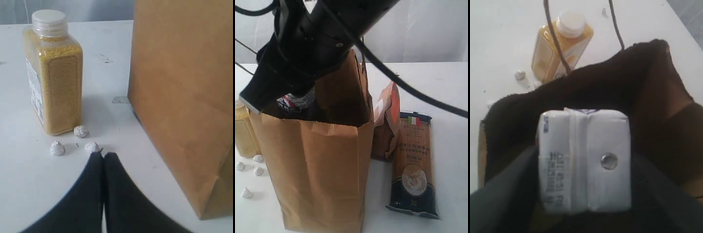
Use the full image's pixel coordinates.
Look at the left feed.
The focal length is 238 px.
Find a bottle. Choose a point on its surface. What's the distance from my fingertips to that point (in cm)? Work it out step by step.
Where the fingertips would meet: pixel (104, 169), depth: about 12.0 cm
Bottle: pixel (54, 73), depth: about 27.3 cm
Ahead = object depth - fingertip depth = 27.3 - 12.0 = 15.3 cm
Right of the fingertips: about -5.5 cm
Down from the fingertips: about -6.9 cm
Distance = sqrt(ahead^2 + right^2 + down^2) = sqrt(15.3^2 + (-5.5)^2 + (-6.9)^2) = 17.7 cm
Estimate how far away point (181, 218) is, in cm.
25.4
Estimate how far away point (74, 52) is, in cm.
27.3
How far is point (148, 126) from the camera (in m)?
0.34
